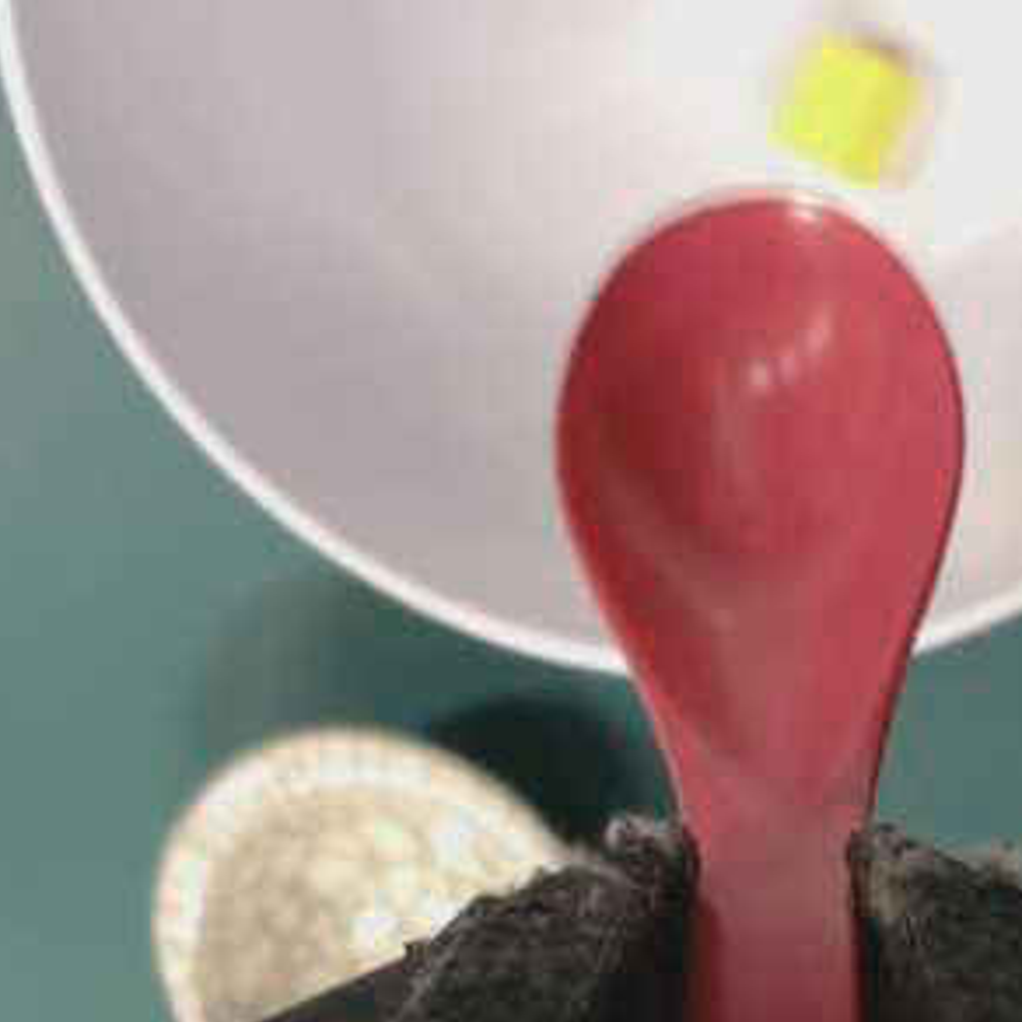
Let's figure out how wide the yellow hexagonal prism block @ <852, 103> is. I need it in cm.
roughly 1.7cm

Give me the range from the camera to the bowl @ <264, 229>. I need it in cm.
roughly 27.1cm

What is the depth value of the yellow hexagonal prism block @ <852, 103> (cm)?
roughly 27.6cm

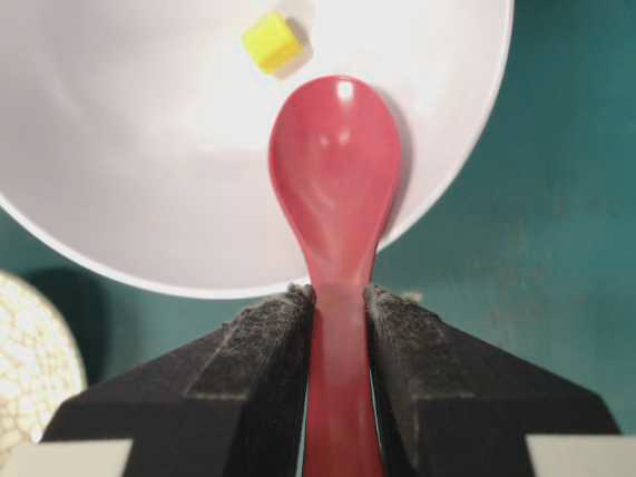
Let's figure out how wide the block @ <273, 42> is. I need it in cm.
roughly 1.5cm

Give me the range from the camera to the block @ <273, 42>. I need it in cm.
roughly 23.2cm

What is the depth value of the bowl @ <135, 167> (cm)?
roughly 23.1cm

